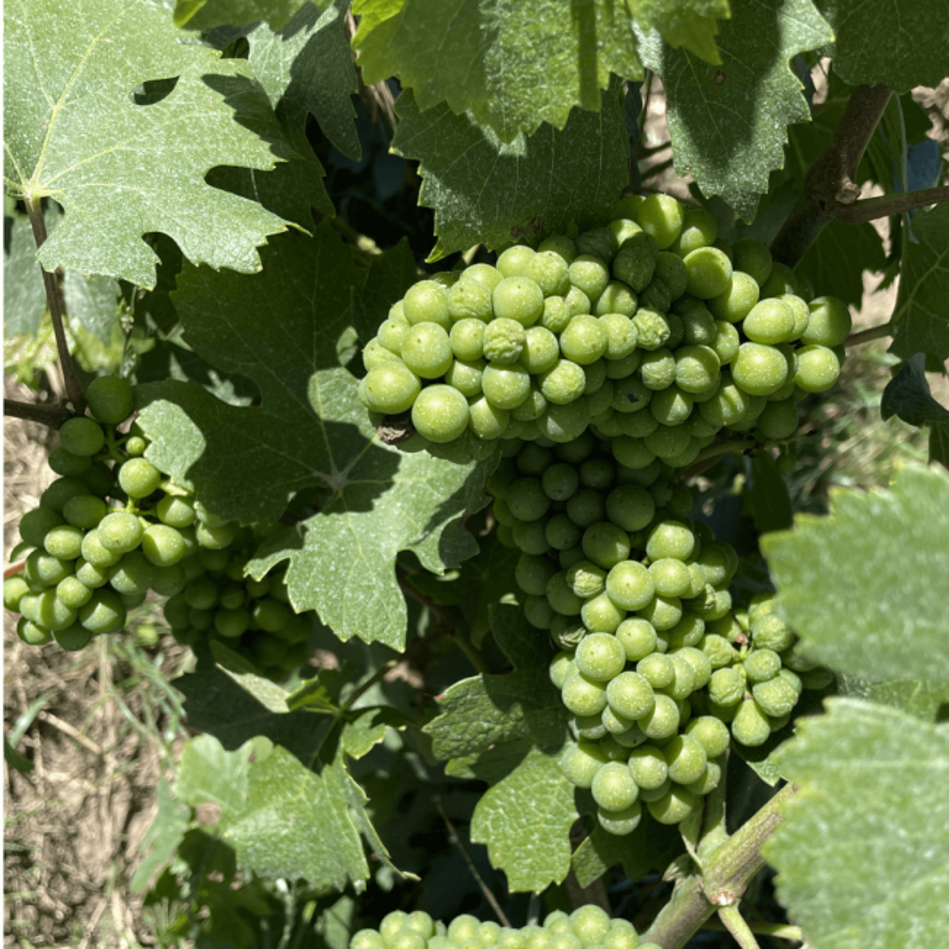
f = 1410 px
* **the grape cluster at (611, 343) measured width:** 2.3 in.
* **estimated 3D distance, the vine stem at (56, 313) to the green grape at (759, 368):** 7.0 in.
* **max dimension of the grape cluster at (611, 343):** 4.1 in.
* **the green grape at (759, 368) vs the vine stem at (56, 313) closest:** The green grape.
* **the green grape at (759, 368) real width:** 0.5 in.
